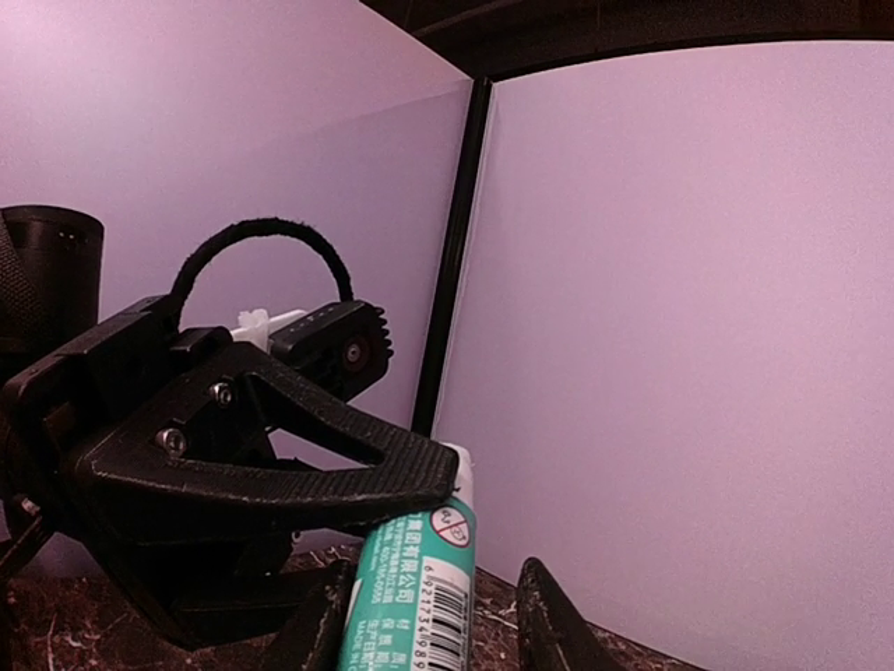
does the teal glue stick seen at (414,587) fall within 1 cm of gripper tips no
